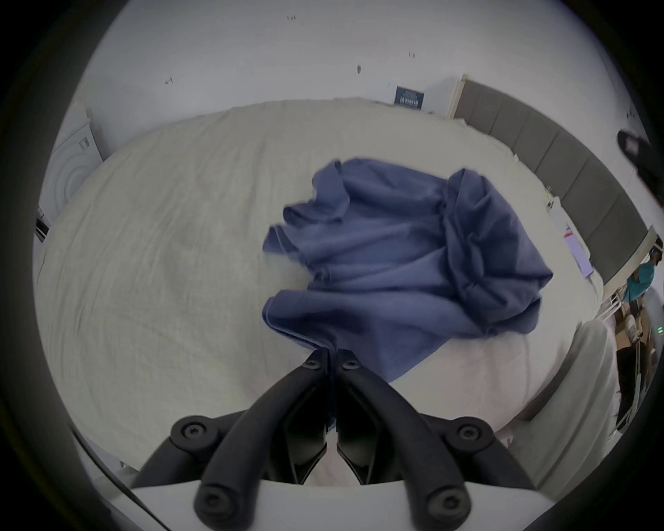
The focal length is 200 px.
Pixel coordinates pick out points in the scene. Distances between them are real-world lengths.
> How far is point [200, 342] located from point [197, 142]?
around 479 mm
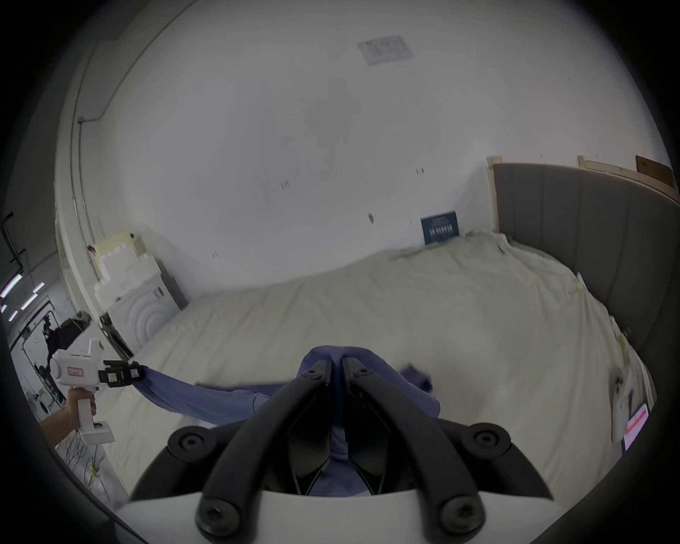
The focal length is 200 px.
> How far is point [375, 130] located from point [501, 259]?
around 710 mm
